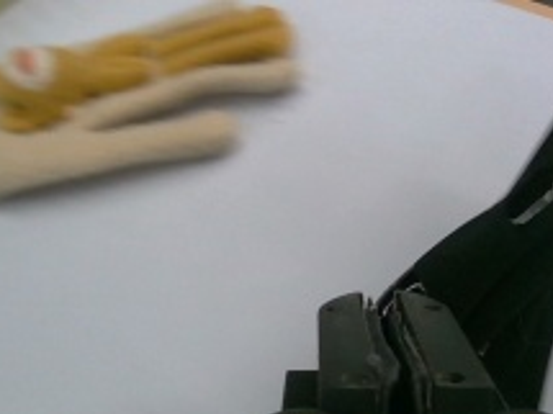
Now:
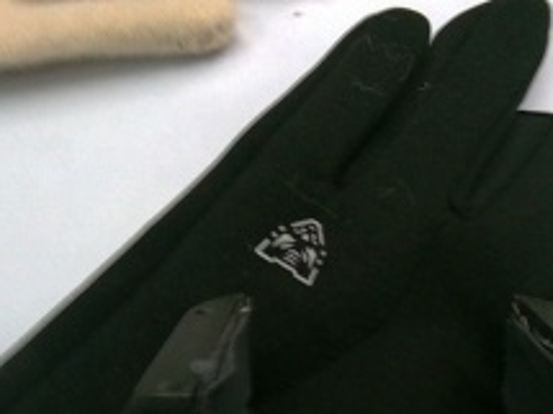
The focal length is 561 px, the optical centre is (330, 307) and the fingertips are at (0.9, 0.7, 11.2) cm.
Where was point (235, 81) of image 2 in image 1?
[238, 171]
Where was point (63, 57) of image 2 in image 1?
[123, 165]
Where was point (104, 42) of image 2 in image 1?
[149, 153]
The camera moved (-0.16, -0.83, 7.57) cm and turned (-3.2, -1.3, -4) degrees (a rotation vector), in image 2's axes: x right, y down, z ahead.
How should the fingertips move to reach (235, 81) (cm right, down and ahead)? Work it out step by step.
Same point in image 1: (238, 171)
Lens distortion: small
Corrected for the turn = (238, 171) rotated by (3.2, 1.3, 4) degrees = (261, 132)
Parallax in y = 132 - 81 = 51 px
Pixels from centre = 132 - 307 = -175 px
Depth = (focal length × move down - pixels from centre × move ahead) / parallax = (561 × (-0.83) - (-175) × 7.57) / 51 = (-465.63 - (-1324.75)) / 51 = 859.12 / 51 = 16.8 cm
Right of the camera = (x - centre x) × depth / focal length = (235 - 330) × 16.8 / 561 = -2.8 cm
Down from the camera = (y - centre y) × depth / focal length = (81 - 307) × 16.8 / 561 = -6.8 cm
From the fingertips = (right, down, depth) - fingertips = (-2.8, -6.8, 16.8) - (0.9, 0.7, 11.2) = (-3.7, -7.5, 5.6) cm
Would the fingertips close on that exact spot? no
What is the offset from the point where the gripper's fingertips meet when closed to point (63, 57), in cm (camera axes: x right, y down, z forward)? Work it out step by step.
Same point in image 1: (123, 165)
Lens distortion: small
Corrected for the turn = (123, 165) rotated by (3.2, 1.3, 4) degrees = (146, 119)
Parallax in x = 146 - 63 = 83 px
Pixels from centre = 146 - 330 = -184 px
Depth = (focal length × move right - pixels from centre × move ahead) / parallax = (561 × (-0.16) - (-184) × 7.57) / 83 = (-89.76 - (-1392.88)) / 83 = 1303.12 / 83 = 15.7 cm
Right of the camera ≈ -7.6 cm
Down from the camera ≈ -7.1 cm
From the fingertips = (right, down, depth) - fingertips = (-7.6, -7.1, 15.7) - (0.9, 0.7, 11.2) = (-8.5, -7.8, 4.5) cm
Would the fingertips close on that exact spot? no
